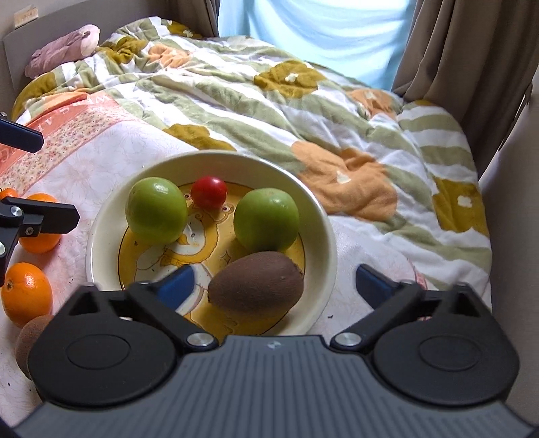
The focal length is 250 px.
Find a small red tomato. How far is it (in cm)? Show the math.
Position in the image: (209, 192)
Opposite edges: (203, 209), (213, 177)
Span in pixels = √((213 - 203)² + (209 - 177)²) = 34 px
Real span ≈ 3.1 cm
Depth = focal length × real span / span in pixels = 250 × 3.1 / 34 = 22.8 cm
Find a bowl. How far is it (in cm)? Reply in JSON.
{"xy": [100, 232], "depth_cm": 17.0}
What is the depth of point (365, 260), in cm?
22.3
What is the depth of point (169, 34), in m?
1.057
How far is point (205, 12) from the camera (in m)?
1.135
